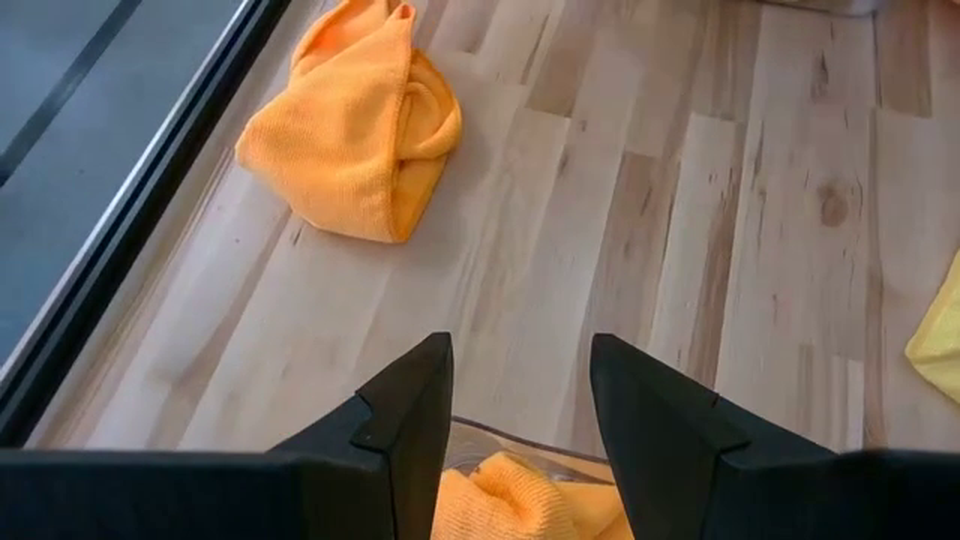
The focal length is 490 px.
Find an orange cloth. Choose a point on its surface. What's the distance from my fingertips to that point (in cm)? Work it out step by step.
Where the fingertips would meet: pixel (528, 359), depth ≈ 11.0 cm
Orange cloth: pixel (348, 143), depth ≈ 32.8 cm
Ahead = object depth − fingertip depth = 32.8 − 11.0 = 21.8 cm
Right of the fingertips ≈ -10.1 cm
Down from the fingertips ≈ -10.8 cm
Straight-line distance = √(ahead² + right² + down²) = √(21.8² + (-10.1)² + (-10.8)²) = 26.3 cm
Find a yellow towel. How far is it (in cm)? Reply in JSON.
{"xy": [935, 342], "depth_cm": 29.8}
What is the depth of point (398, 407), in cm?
7.0
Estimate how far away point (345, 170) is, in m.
0.319
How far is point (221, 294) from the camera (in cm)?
33.7
